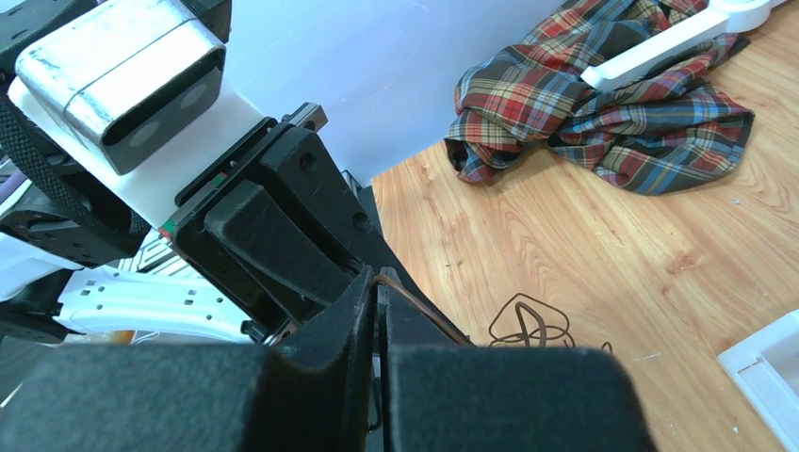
Test item: indicate whether the white stand at pixel 761,362 is located left or right of the gripper.
right
I'm aiming for the plaid cloth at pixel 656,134: left or right from here?
right
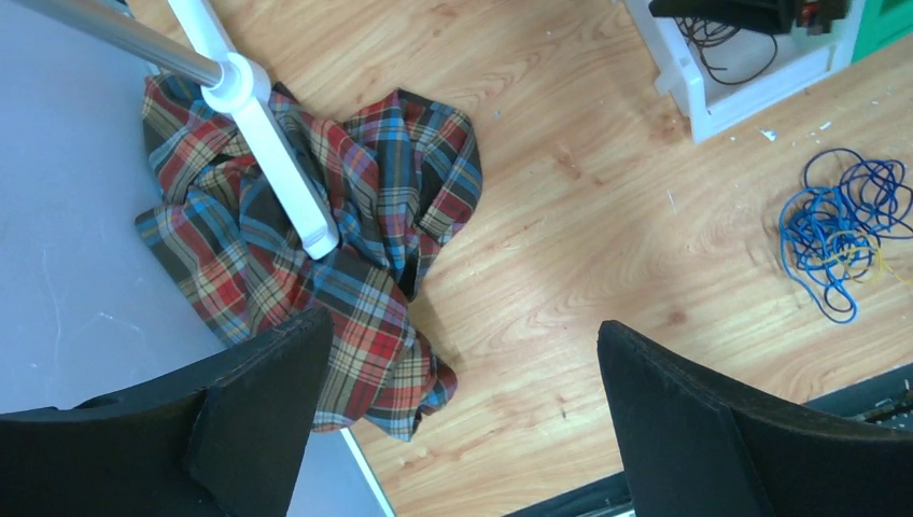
Test item: indicate whether the plaid cloth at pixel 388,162 is located left or right of the gripper.
left
